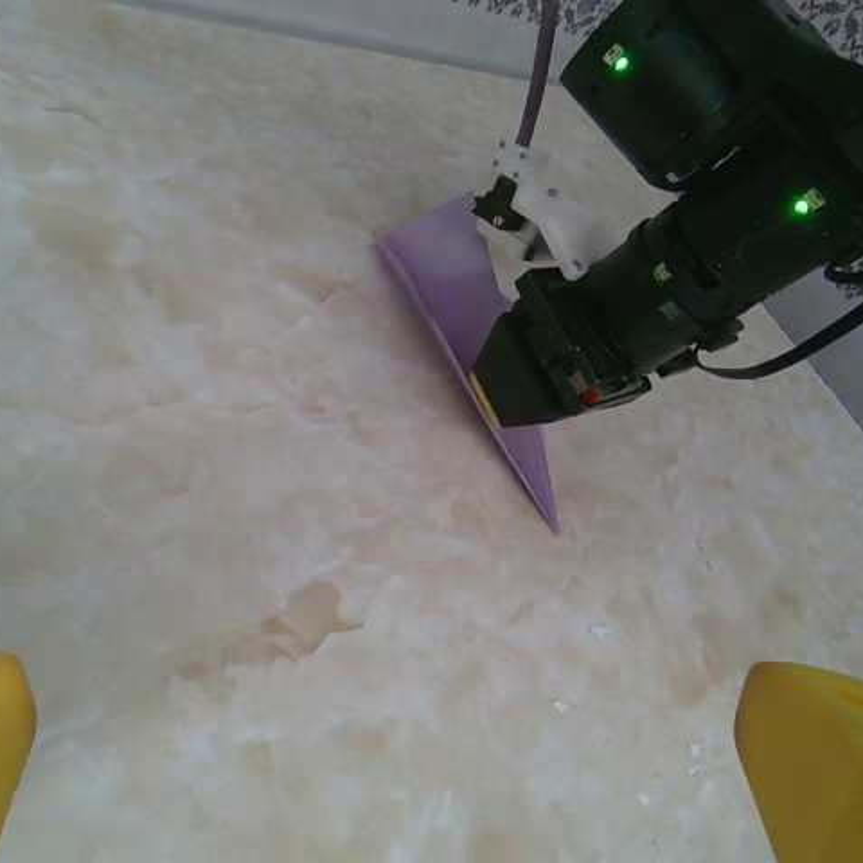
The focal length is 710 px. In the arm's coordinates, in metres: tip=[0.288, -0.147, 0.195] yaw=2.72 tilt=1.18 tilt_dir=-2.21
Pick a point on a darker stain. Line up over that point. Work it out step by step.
Darker stain: pixel (299, 621)
Going straight down, the gripper lands: below the image
Offset right in the image ≈ 0.052 m
Offset up in the image ≈ 0.091 m
Image right, in the arm's axes = (cos(yaw), sin(yaw)) = (cos(2.72), sin(2.72)) = (-0.912, 0.409)
Image up, in the arm's axes = (-sin(yaw), cos(yaw)) = (-0.409, -0.912)
Move = offset right × image right + offset up × image up = 0.052 × (-0.912, 0.409) + 0.091 × (-0.409, -0.912) = (-0.085, -0.062) m
New position = tip + move = (0.288, -0.147) + (-0.085, -0.062) = (0.203, -0.209) m
Length of the move = √((-0.085)² + (-0.062)²) = 0.105 m
Lined up before the move (within 0.02 m)? 0.105 ≥ 0.02, so no
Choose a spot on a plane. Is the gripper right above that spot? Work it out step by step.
Plane: pixel (437, 288)
Going straight down, the gripper lands: below the image
Offset right in the image ≈ 0.116 m
Offset up in the image ≈ 0.309 m
Image right, in the arm's axes = (cos(yaw), sin(yaw)) = (cos(2.72), sin(2.72)) = (-0.912, 0.409)
Image up, in the arm's axes = (-sin(yaw), cos(yaw)) = (-0.409, -0.912)
Move = offset right × image right + offset up × image up = 0.116 × (-0.912, 0.409) + 0.309 × (-0.409, -0.912) = (-0.232, -0.234) m
New position = tip + move = (0.288, -0.147) + (-0.232, -0.234) = (0.056, -0.381) m
Length of the move = √((-0.232)² + (-0.234)²) = 0.330 m
Lined up (within 0.02 m)? 0.330 ≥ 0.02, so no
